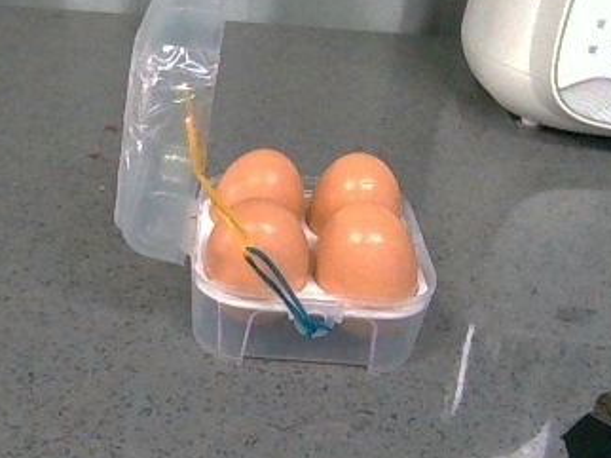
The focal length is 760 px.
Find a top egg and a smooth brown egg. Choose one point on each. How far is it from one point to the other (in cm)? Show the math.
Top egg: at (264, 173), depth ≈ 33.2 cm
Smooth brown egg: at (357, 175), depth ≈ 33.2 cm
Gap in the image plane ≈ 4.1 cm
Depth gap = 33.2 − 33.2 = 0.0 cm
Distance = √(gap in the image plane² + depth gap²) = √(4.1² + 0.0²) = 4.1 cm
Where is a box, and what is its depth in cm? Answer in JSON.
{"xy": [164, 217], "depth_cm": 30.1}
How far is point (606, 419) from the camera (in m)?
0.094
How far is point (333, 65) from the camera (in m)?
0.655
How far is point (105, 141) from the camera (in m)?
0.494
